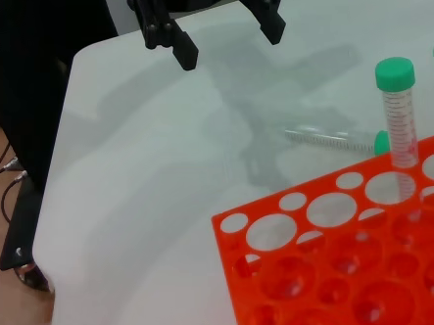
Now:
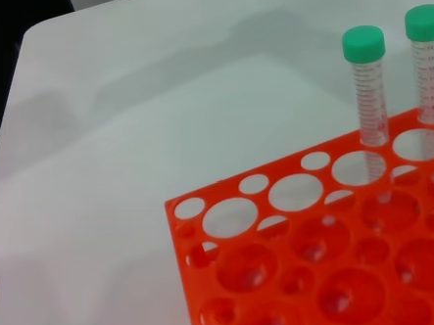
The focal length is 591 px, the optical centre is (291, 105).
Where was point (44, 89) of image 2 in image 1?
[94, 109]
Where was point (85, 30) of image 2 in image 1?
[131, 54]
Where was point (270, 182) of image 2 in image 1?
[308, 200]
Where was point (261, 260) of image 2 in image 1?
[298, 272]
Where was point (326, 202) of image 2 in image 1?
[360, 219]
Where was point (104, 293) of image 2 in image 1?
[153, 300]
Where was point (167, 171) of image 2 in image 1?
[209, 188]
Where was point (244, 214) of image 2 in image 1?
[284, 229]
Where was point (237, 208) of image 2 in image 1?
[277, 224]
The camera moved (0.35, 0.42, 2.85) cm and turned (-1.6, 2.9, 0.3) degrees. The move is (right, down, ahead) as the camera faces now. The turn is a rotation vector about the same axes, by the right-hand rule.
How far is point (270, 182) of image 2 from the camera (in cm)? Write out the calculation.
Match in image 1: (308, 200)
Lens distortion: small
Corrected for the turn = (308, 200) rotated by (1.6, -2.9, -0.3) degrees = (279, 183)
Shift in x = 279 − 270 = 9 px, too small to triangulate
Depth by eye ≈ 31.8 cm
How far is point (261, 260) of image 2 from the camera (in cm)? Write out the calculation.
Match in image 1: (298, 272)
Lens distortion: small
Corrected for the turn = (298, 272) rotated by (1.6, -2.9, -0.3) degrees = (269, 254)
Shift in x = 269 − 261 = 8 px, too small to triangulate
Depth by eye ≈ 29.3 cm
